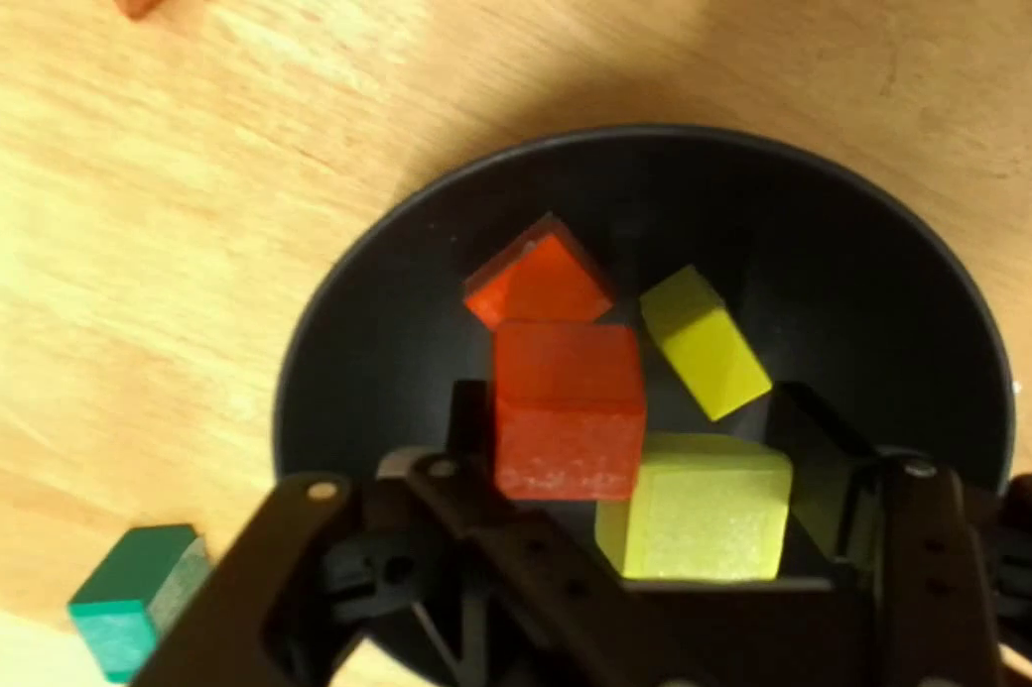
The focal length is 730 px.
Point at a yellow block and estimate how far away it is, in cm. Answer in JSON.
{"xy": [692, 328], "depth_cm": 18.3}
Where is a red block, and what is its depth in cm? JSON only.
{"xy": [569, 368], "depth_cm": 15.1}
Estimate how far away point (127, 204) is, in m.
0.218
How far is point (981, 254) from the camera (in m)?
0.208
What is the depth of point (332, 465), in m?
0.195
